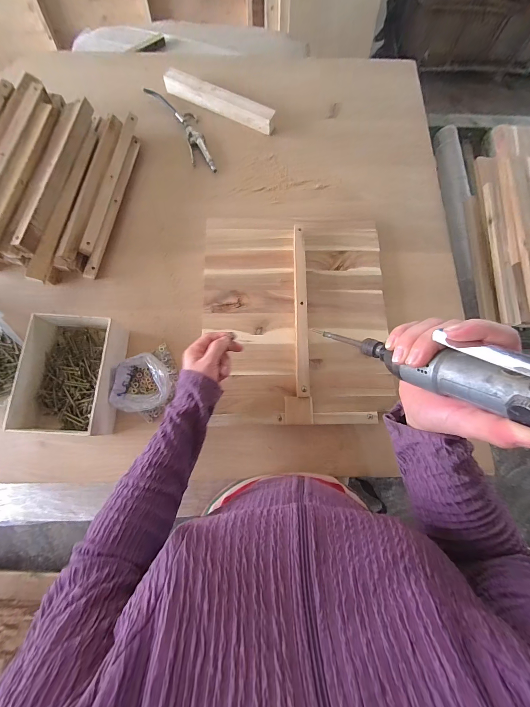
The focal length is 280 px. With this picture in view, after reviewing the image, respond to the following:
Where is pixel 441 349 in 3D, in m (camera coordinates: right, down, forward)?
(0.137, -0.003, 0.217)

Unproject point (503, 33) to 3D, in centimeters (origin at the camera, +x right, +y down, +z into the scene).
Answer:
(126.4, -169.6, 148.7)

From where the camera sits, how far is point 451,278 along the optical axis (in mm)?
566

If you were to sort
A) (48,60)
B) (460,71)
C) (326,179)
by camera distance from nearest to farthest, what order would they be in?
(326,179) → (48,60) → (460,71)

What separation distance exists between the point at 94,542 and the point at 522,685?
0.355m

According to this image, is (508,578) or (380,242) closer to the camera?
(508,578)

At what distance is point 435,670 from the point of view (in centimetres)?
15.7

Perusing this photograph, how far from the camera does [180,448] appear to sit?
0.368 meters

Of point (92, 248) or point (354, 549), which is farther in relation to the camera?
point (92, 248)

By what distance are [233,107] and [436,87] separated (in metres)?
1.923

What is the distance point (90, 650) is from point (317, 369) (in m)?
0.426

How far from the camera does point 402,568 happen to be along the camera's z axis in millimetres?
218

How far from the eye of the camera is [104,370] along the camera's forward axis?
1.487ft

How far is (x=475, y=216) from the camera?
701mm

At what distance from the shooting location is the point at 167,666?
157mm

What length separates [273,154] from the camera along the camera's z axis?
63.9 centimetres

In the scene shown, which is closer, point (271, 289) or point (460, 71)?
point (271, 289)

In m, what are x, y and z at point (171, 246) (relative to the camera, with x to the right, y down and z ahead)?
(-0.197, -0.228, 0.594)

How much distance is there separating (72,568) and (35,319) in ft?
1.261

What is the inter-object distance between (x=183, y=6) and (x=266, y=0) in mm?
346

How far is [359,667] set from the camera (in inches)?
6.28

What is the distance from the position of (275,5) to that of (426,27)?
99.5 centimetres

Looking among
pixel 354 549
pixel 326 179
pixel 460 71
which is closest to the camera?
pixel 354 549
